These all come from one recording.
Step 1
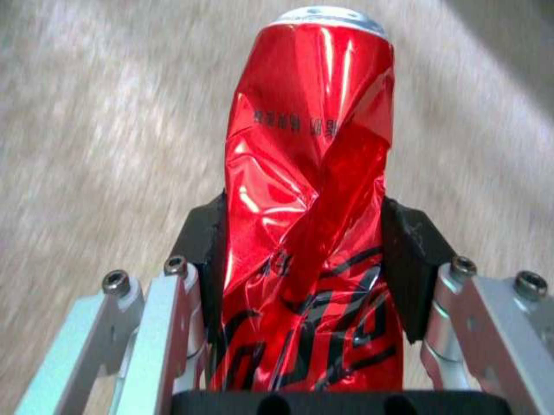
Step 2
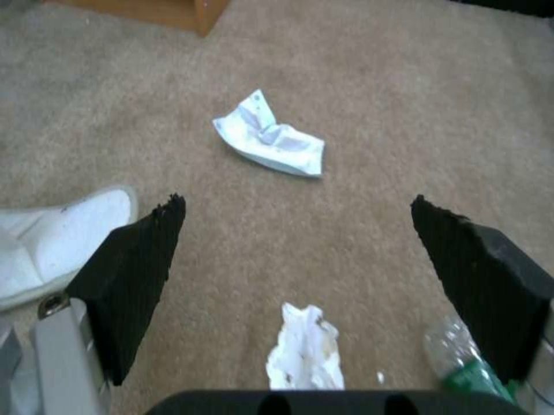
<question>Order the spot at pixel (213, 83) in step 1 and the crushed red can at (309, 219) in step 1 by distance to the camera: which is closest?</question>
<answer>the crushed red can at (309, 219) in step 1</answer>
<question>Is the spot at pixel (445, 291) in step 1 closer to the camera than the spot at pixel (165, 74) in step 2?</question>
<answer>yes</answer>
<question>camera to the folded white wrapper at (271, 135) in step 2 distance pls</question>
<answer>15.3 inches</answer>
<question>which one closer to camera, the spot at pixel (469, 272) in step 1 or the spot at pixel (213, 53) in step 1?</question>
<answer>the spot at pixel (469, 272) in step 1</answer>
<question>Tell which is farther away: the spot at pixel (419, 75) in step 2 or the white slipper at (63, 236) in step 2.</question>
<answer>the spot at pixel (419, 75) in step 2</answer>
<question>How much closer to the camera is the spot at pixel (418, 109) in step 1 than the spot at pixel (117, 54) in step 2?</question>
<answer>9.8 inches</answer>
